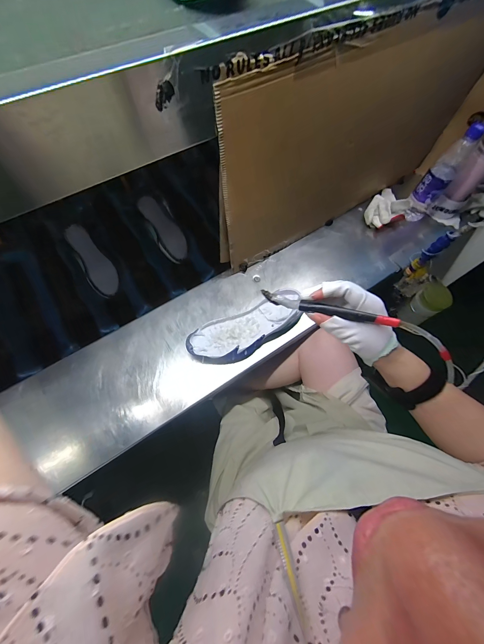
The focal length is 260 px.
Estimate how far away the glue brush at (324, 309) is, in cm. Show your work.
Opposite edges: (261, 291), (396, 328)
True size parallel to the image plane ≈ 17.9 cm
Size in the image = √((396 - 261)² + (328 - 291)²) = 140 px
Distance from the camera = focal length · true size / size in the image = 260 · 17.9 / 140 = 33.2 cm
